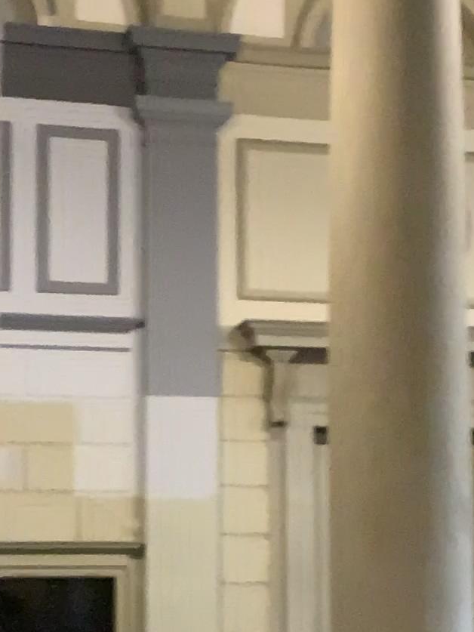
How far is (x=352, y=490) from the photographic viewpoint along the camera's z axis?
4.43 m

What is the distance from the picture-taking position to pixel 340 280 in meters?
4.57

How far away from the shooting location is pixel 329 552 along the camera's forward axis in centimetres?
442

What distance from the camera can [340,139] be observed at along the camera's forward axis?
4707 millimetres

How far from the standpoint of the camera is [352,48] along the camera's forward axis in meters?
4.79

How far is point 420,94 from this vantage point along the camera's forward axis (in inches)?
185

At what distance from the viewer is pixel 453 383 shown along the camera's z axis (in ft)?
14.8

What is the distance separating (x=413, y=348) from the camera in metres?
4.47
